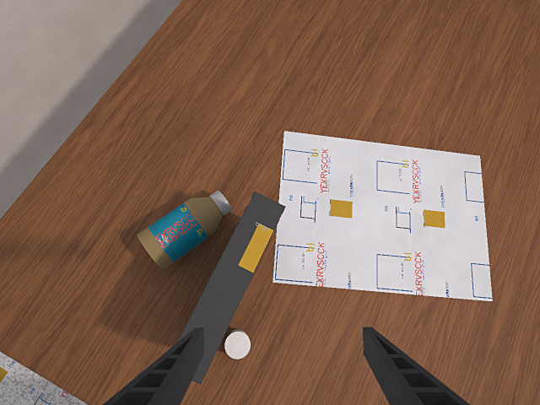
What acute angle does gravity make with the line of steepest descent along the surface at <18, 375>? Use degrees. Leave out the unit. 90
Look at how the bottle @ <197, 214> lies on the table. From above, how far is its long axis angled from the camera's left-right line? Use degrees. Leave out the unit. 38
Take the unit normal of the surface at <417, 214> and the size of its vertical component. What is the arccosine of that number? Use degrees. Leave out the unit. 0
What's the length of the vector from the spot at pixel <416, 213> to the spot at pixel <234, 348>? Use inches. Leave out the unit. 11.8
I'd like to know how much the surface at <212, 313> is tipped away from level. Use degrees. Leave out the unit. 0
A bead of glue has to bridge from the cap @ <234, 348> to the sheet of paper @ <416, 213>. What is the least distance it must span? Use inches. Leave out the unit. 2.7
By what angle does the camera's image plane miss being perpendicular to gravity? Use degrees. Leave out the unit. 16
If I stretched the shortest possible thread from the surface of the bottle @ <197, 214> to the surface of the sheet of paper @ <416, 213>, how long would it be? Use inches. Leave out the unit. 2.5
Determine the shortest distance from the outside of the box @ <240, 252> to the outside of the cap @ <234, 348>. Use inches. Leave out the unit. 0.3
